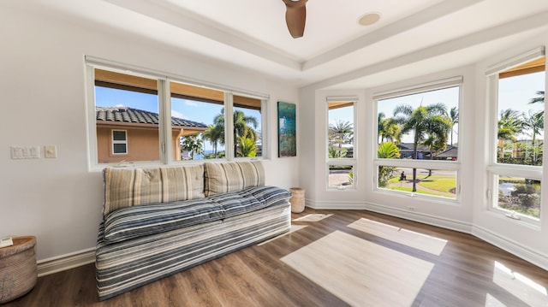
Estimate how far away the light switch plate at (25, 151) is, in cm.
189.3
